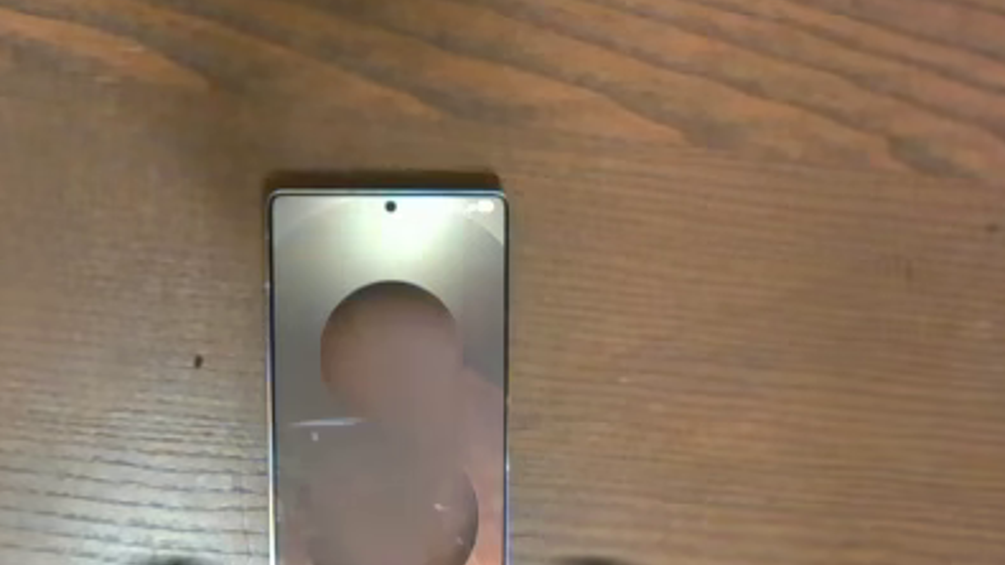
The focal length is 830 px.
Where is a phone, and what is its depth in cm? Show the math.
Location: (390, 548)
Edges: (270, 444), (505, 444)
Span in the image = 505 - 270 = 235 px
Physical span: about 7.5 cm
Depth = focal length * physical span / span in the image = 830 * 7.5 / 235 = 26.5 cm
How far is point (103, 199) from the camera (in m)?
0.253
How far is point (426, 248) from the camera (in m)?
0.261
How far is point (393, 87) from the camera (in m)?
0.265
